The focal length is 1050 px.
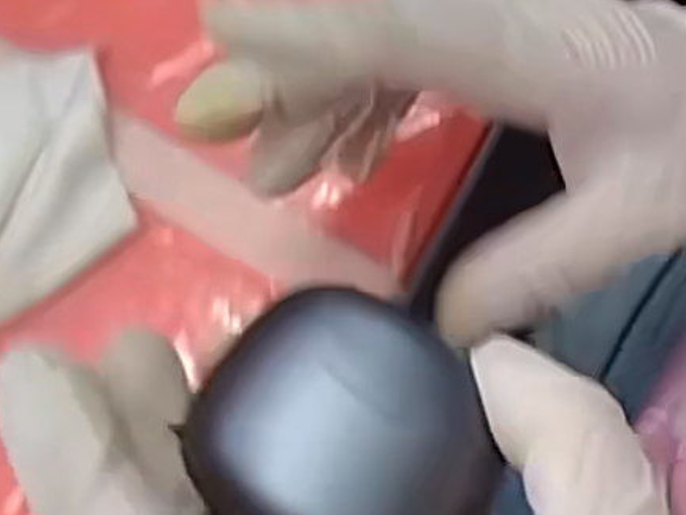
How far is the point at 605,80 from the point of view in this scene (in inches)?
8.81

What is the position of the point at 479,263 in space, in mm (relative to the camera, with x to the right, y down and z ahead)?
(32, 1, 243)

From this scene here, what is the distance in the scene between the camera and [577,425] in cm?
17.8

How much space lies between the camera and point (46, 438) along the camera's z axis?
17.9 cm

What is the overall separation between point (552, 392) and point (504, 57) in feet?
0.245

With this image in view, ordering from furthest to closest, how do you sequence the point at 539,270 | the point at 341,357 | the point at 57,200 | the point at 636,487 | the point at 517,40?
1. the point at 57,200
2. the point at 539,270
3. the point at 517,40
4. the point at 341,357
5. the point at 636,487

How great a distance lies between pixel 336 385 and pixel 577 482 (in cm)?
4.6

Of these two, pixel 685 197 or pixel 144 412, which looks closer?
pixel 144 412

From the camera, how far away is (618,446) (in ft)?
0.577

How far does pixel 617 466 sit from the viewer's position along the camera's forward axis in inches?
6.85

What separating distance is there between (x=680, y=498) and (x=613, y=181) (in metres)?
0.073

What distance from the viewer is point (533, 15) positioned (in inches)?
8.83

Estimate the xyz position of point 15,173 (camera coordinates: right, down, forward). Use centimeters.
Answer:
(-9.5, -2.5, 31.6)

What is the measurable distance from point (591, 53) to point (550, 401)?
0.083 m

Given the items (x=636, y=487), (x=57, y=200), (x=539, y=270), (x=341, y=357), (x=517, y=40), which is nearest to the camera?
(x=636, y=487)

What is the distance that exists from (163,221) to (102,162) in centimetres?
2.4

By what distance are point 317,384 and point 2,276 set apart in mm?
138

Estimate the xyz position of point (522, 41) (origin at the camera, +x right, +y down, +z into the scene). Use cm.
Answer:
(3.8, -4.6, 21.8)

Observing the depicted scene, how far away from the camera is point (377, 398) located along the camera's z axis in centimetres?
18.9

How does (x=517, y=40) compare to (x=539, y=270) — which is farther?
(x=539, y=270)

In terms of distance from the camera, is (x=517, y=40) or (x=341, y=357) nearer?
(x=341, y=357)

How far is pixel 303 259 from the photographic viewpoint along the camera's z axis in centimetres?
30.2

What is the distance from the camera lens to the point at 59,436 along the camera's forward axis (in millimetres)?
178
